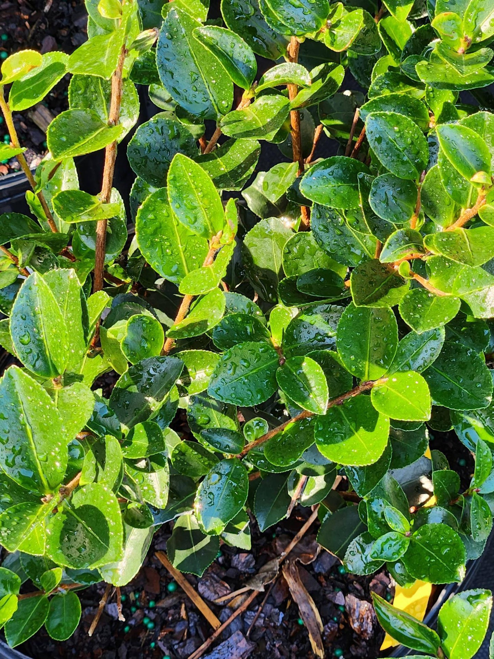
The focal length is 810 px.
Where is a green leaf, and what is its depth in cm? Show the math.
Location: (191, 68)
Edges: (164, 12), (216, 117)
Span in pixels = √((216 − 164)² + (117 − 12)²) = 117 px
Real span ≈ 6.8 cm
Depth = focal length × real span ÷ span in pixels = 810 × 6.8 ÷ 117 = 47.1 cm
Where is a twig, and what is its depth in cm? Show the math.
Location: (108, 172)
Edges: (97, 332), (122, 45)
Span in pixels = √((122 − 97)² + (332 − 45)²) = 288 px
Real span ≈ 16.7 cm
Depth = focal length × real span ÷ span in pixels = 810 × 16.7 ÷ 288 = 47.0 cm
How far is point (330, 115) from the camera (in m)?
0.619
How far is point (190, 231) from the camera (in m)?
0.463
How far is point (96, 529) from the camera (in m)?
0.417
